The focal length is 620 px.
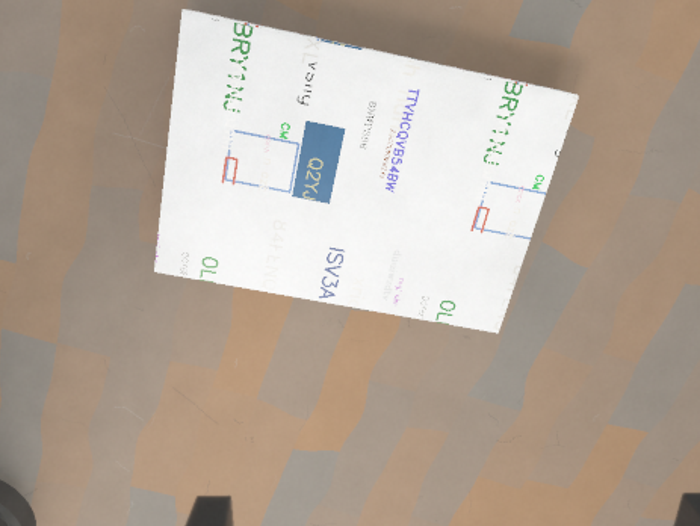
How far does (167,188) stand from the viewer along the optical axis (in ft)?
1.076

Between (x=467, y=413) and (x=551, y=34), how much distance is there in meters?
0.245

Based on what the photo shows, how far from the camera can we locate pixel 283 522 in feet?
1.484

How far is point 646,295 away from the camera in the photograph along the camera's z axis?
39.9cm

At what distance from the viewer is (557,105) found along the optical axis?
1.059 ft

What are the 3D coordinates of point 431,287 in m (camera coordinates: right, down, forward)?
(0.047, 0.015, 0.356)

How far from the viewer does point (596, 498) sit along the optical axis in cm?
45.7

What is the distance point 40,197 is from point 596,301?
13.73 inches

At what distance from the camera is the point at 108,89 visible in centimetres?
33.8

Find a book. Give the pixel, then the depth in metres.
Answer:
(353,173), 0.330 metres

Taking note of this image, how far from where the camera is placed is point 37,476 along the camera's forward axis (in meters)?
0.428

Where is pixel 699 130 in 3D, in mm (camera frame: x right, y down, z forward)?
(201, -76, 363)

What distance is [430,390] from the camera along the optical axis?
41.7 centimetres
